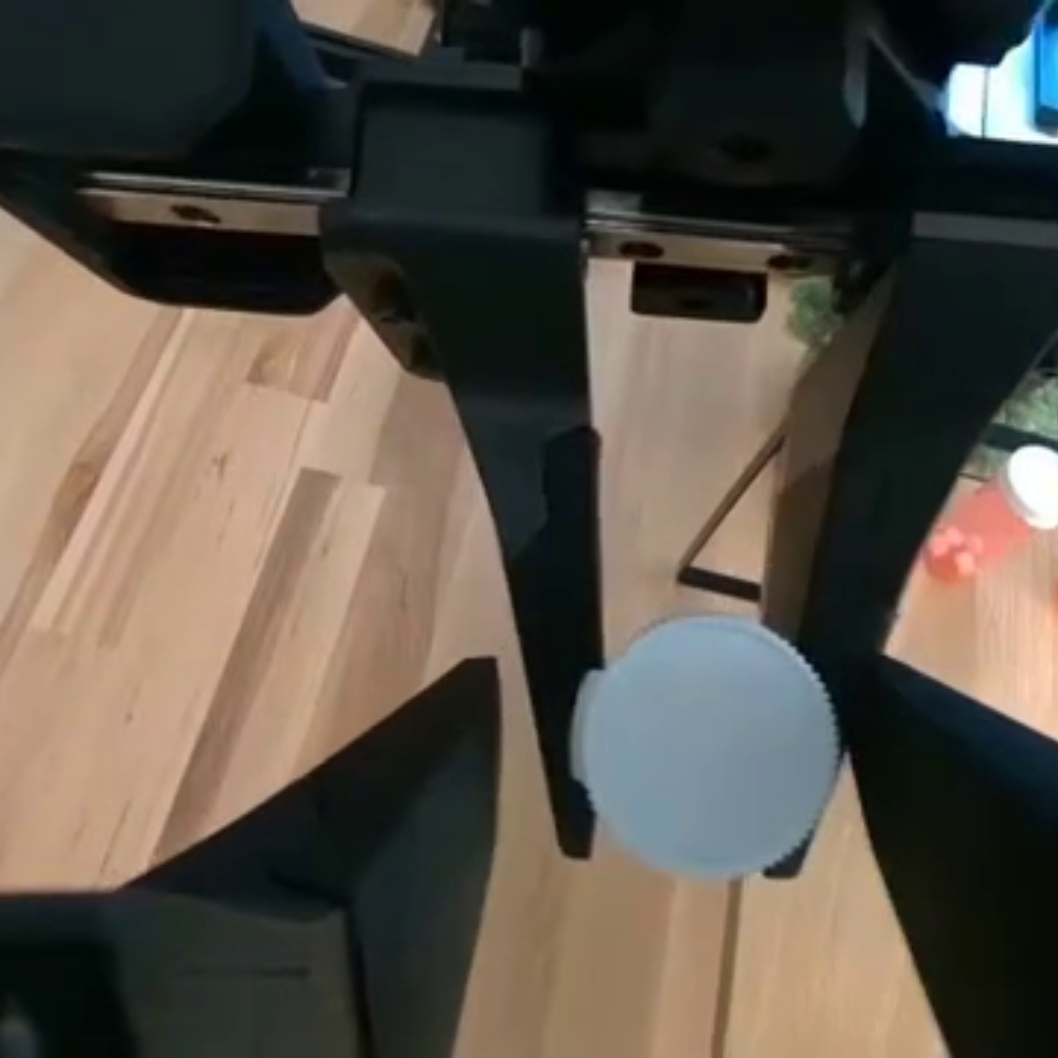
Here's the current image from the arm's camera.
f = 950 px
**Question:** I'm about to grab the white-capped bottle at 706,747. How wide is it? (Unit: centimetres) A rough figure will do. Just the number.
**Answer:** 3

**Question:** How far is the white-capped bottle at 706,747 from me, looking through this camera? (Unit: centimetres) A rough figure will do. Just the number.
**Answer:** 10

